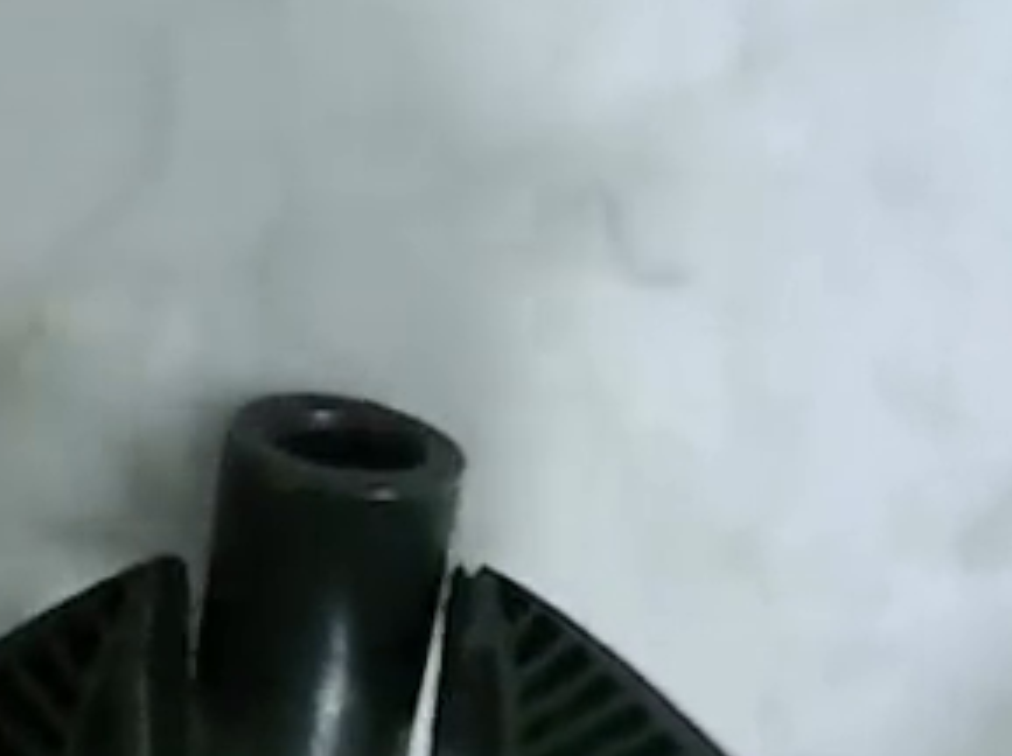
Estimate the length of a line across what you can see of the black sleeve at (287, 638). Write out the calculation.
Real span ≈ 1.8 cm
Opposite edges: (200, 625), (428, 661)
Span in pixels = √((428 - 200)² + (661 - 625)²) = 231 px
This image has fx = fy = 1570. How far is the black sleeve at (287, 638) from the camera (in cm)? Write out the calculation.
Distance from the camera = focal length · real span / span in pixels = 1570 · 1.8 / 231 = 12.2 cm
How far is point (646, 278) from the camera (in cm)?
12.5
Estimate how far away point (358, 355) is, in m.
0.127
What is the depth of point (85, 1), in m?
0.117
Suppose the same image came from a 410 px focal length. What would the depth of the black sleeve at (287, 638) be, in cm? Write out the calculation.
Distance from the camera = focal length · real span / span in pixels = 410 · 1.8 / 231 = 3.2 cm
